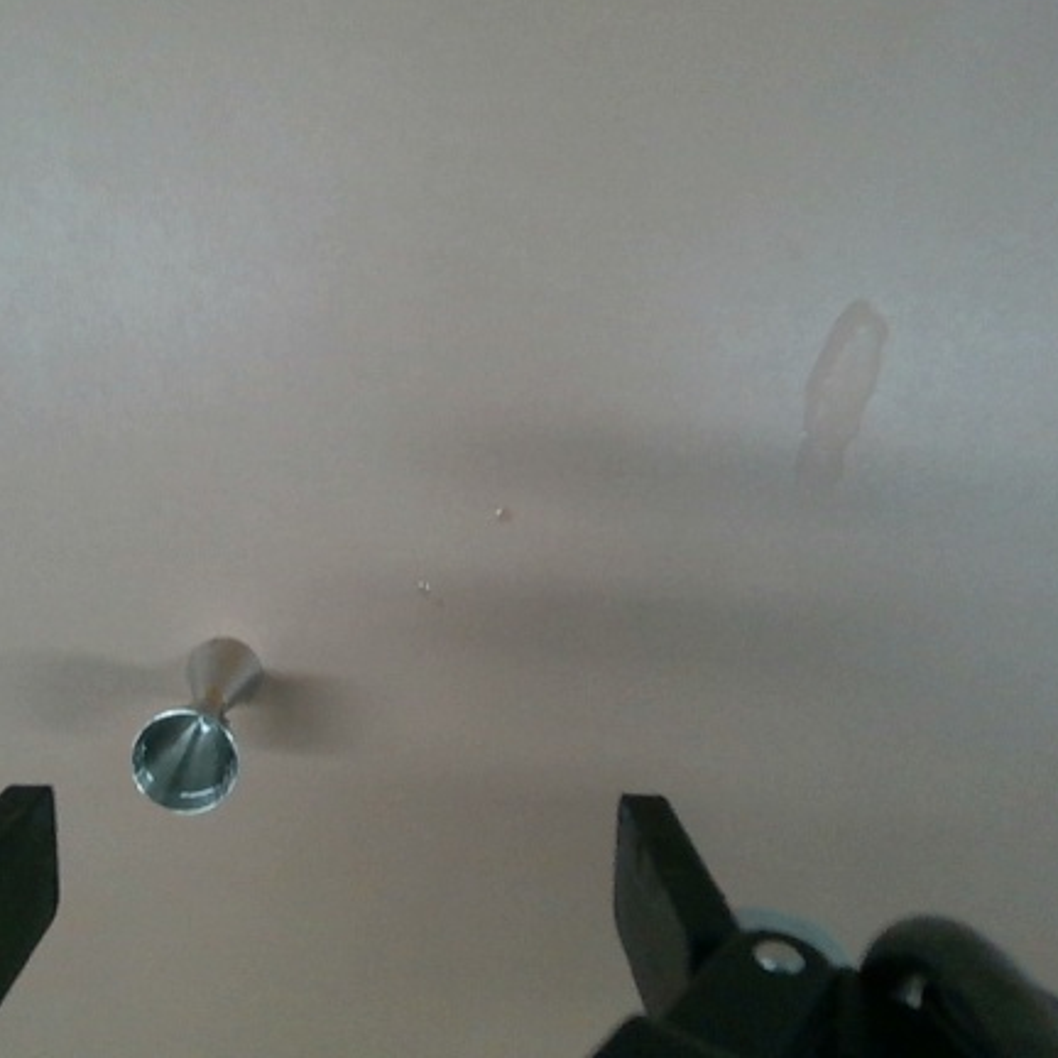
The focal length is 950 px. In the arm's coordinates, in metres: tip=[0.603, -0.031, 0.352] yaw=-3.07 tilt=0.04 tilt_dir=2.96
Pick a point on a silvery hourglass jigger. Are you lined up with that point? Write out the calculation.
Silvery hourglass jigger: at (182, 757)
Going straight down, the gripper lands at: (352, 529)
Offset right in the image ≈ -0.080 m
Offset up in the image ≈ -0.090 m
Image right, in the arm's axes = (cos(yaw), sin(yaw)) = (cos(-3.07), sin(-3.07)) = (-0.997, -0.072)
Image up, in the arm's axes = (-sin(yaw), cos(yaw)) = (0.072, -0.997)
Move = offset right * image right + offset up * image up = -0.080 * (-0.997, -0.072) + (-0.090) * (0.072, -0.997) = (0.073, 0.095) m
Target = tip + move = (0.603, -0.031) + (0.073, 0.095) = (0.676, 0.064) m
Distance to move = sqrt(0.073^2 + 0.095^2) = 0.120 m
Lined up (within 0.02 m)? 0.120 >= 0.02, so no
